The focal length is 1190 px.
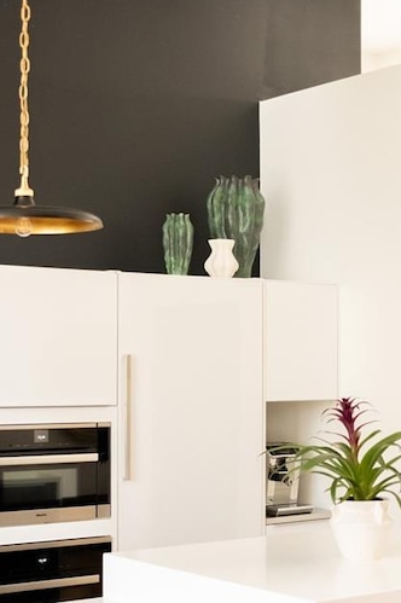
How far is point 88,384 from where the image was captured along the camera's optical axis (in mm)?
4679

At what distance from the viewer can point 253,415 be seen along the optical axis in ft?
17.1

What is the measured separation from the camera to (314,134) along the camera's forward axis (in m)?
5.67

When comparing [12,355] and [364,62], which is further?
[364,62]

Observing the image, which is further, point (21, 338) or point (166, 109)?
point (166, 109)

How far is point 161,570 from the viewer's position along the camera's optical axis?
321 cm

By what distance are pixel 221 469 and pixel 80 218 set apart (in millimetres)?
2212

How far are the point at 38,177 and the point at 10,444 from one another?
1.31m

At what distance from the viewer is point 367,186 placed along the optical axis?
5.39 meters

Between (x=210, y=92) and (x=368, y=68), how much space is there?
1841 mm

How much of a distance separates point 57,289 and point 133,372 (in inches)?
19.5

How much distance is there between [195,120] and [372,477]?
9.30ft

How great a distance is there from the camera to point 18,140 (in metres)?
5.12

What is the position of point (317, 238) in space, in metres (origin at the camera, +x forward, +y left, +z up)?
(5.64, -0.55, 0.29)

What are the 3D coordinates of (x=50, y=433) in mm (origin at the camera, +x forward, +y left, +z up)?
(4577, 582, -510)

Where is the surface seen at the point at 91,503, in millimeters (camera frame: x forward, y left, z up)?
(4707, 436, -805)

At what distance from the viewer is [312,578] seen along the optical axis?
10.1 feet

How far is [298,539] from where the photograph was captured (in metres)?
3.79

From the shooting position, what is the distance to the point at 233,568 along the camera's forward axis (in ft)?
10.6

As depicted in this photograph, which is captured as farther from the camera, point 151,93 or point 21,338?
point 151,93

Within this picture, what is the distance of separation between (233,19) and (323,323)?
5.19 ft

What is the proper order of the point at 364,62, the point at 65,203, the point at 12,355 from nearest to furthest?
the point at 12,355, the point at 65,203, the point at 364,62

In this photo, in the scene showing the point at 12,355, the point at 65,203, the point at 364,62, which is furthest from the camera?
the point at 364,62
